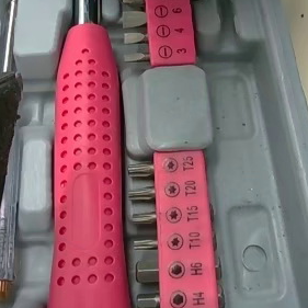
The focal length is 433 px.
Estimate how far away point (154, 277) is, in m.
0.124
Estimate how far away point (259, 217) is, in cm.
14.2
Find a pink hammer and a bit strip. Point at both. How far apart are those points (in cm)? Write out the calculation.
Pink hammer: at (91, 189), depth: about 13.2 cm
Bit strip: at (166, 2), depth: about 16.0 cm
Offset in the image plane: about 6.8 cm
Depth offset = 16.0 - 13.2 = 2.8 cm
Distance = sqrt(offset in the image plane^2 + depth offset^2) = sqrt(6.8^2 + 2.8^2) = 7.4 cm
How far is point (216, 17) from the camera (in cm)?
16.2
